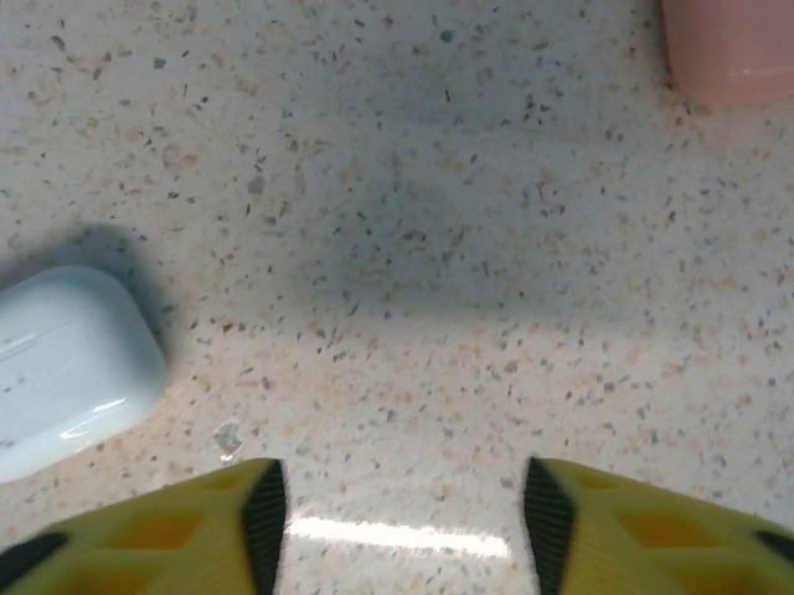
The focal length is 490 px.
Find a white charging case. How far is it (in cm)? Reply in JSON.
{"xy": [81, 358], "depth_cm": 11.5}
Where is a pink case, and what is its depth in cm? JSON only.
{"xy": [728, 46], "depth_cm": 10.8}
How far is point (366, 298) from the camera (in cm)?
13.4
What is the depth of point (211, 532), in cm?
6.3
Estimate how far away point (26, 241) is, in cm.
13.0
